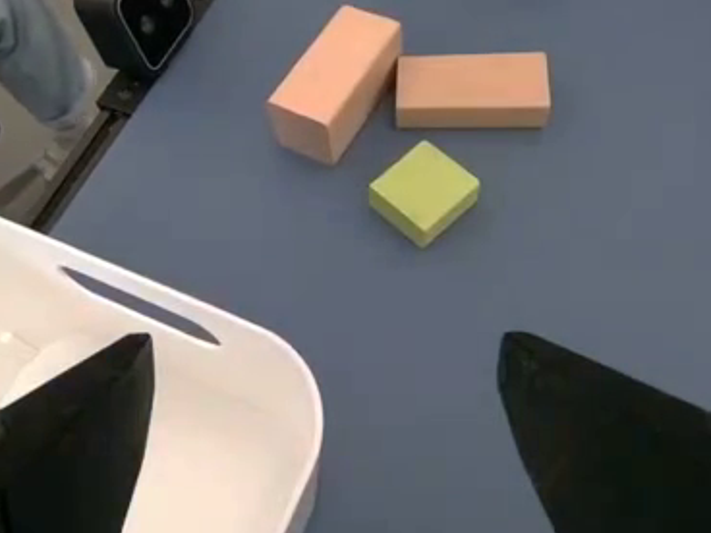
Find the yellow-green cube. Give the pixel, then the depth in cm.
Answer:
[424, 192], 24.0 cm

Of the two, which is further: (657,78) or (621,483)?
(657,78)

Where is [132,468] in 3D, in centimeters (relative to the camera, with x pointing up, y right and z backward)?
(-3.0, -3.3, -8.9)

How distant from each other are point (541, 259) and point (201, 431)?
0.453 ft

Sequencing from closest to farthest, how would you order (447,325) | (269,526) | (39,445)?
(39,445)
(269,526)
(447,325)

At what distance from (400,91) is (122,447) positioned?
0.21m

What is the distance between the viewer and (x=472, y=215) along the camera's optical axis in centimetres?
25.1

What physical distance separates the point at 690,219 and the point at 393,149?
4.41 inches

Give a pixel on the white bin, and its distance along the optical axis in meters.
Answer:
(203, 418), 0.217 meters

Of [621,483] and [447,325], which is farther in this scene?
[447,325]

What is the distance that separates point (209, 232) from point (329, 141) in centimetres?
6.2

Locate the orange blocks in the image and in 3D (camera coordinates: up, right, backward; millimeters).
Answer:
(410, 78), at (78, 22, -264)

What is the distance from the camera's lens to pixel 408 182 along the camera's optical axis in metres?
0.24

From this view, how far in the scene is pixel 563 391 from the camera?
0.302ft

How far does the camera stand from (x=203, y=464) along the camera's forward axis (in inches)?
8.30

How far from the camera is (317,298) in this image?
0.784ft

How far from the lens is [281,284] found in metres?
0.24

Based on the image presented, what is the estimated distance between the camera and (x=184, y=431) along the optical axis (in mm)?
216

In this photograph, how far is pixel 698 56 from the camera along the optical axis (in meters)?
0.28

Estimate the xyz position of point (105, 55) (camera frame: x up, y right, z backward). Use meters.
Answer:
(0.101, -0.119, -0.280)
